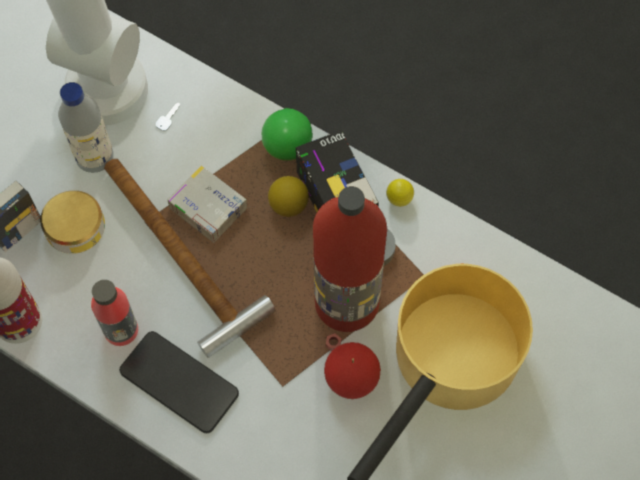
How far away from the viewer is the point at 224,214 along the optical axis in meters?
1.631

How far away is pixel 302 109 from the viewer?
2702mm

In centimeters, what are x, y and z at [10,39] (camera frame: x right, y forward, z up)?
(-46.9, 179.0, 30.4)

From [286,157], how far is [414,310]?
0.921ft

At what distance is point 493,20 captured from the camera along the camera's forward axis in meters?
2.803

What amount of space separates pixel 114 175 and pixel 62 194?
77mm

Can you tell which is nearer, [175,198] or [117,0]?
[175,198]

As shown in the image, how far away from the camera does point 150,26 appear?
2.800m

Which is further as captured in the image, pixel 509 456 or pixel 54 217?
pixel 54 217

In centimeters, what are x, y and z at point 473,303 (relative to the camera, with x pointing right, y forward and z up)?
(20.8, 160.1, -8.6)

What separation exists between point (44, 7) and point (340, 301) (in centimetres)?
70.4

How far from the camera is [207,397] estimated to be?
154.3cm

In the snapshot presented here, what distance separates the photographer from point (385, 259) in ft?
5.287

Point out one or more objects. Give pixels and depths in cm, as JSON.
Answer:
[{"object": "bottle", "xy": [348, 260], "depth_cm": 137.5}]

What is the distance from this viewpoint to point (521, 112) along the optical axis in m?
2.696

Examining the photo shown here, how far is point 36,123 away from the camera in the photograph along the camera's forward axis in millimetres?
1728

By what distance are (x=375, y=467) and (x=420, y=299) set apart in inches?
10.75

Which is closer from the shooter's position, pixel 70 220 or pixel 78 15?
pixel 78 15
